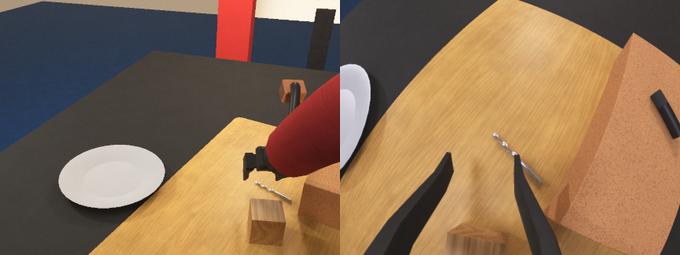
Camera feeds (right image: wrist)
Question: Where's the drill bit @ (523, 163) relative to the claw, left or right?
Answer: right

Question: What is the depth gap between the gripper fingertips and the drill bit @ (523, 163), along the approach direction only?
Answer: 1.5 in

